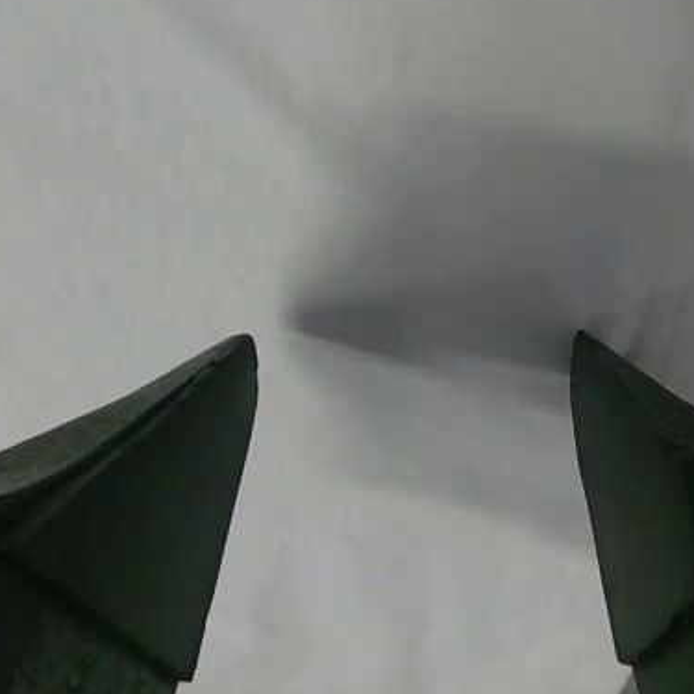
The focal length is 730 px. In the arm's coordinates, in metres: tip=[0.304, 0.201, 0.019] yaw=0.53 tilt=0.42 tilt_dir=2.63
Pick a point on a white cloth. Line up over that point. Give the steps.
White cloth: pixel (111, 36)
Spot straight below the gripper: (420, 333)
Offset right in the image ~ -0.059 m
Offset up in the image ~ 0.060 m
Image right, in the arm's axes = (cos(yaw), sin(yaw)) = (cos(0.53), sin(0.53)) = (0.863, 0.506)
Image up, in the arm's axes = (-sin(yaw), cos(yaw)) = (-0.506, 0.863)
Move = offset right * image right + offset up * image up = -0.059 * (0.863, 0.506) + 0.060 * (-0.506, 0.863) = (-0.081, 0.022) m
New position = tip + move = (0.304, 0.201) + (-0.081, 0.022) = (0.223, 0.223) m
Distance to move = sqrt((-0.081)**2 + 0.022**2) = 0.084 m
Lined up to begin with (within 0.02 m)? 0.084 >= 0.02, so no
